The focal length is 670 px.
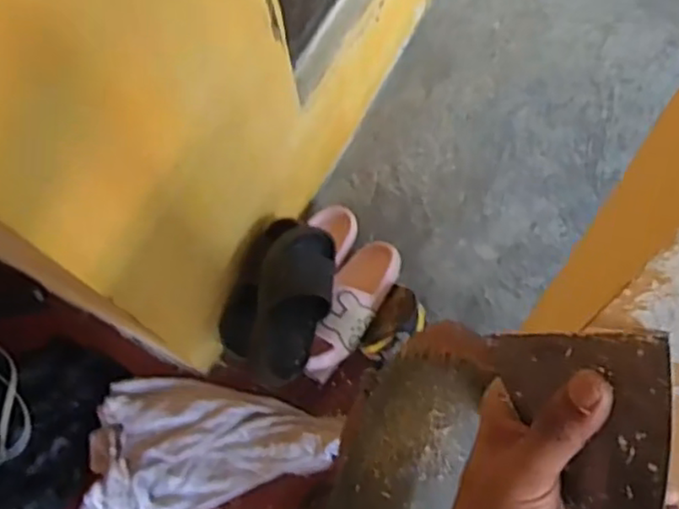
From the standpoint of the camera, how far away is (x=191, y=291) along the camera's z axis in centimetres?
99.6

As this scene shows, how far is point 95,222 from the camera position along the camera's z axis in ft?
2.32

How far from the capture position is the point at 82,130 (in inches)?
25.29

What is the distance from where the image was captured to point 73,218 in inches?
26.78

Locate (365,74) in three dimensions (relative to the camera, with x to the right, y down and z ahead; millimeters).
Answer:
(48, -317, 1201)

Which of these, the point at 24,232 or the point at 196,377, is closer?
the point at 24,232

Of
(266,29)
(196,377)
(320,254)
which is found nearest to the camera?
(266,29)

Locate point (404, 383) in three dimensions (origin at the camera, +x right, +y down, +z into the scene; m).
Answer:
(0.056, 0.110, 0.564)

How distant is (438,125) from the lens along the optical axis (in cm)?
130.5

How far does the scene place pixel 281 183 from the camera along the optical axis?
3.485ft

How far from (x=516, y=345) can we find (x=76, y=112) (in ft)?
1.61

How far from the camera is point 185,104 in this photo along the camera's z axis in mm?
745

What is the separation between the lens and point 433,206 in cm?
123.1

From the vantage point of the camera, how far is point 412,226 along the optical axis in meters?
1.23

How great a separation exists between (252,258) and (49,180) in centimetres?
48.9

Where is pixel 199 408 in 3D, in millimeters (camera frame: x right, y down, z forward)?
(-230, 255, 1114)

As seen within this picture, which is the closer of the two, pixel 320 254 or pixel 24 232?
pixel 24 232

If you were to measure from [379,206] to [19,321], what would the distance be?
2.176 ft

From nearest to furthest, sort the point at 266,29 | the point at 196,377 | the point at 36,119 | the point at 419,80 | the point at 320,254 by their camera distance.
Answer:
1. the point at 36,119
2. the point at 266,29
3. the point at 320,254
4. the point at 196,377
5. the point at 419,80

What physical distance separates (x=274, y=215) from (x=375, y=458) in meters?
0.62

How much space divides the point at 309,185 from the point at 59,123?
0.58 m

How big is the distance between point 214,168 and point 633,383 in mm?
706

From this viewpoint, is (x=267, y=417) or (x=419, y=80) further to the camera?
(x=419, y=80)
